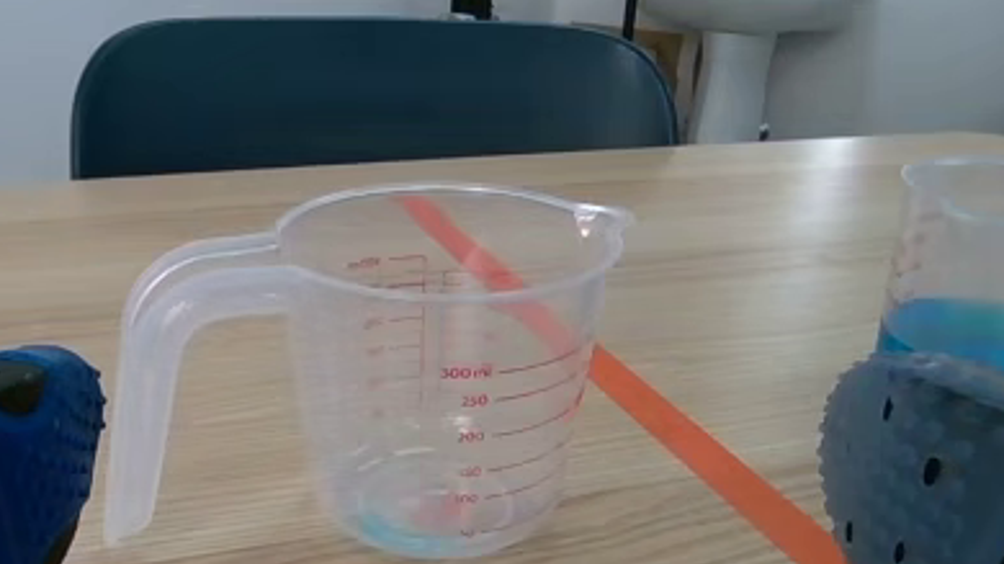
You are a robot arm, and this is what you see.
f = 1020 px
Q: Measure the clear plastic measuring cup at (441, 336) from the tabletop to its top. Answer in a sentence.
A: I'd say 3.4 in.
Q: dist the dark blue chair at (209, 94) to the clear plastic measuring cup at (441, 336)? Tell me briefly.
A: Roughly 20.0 in.
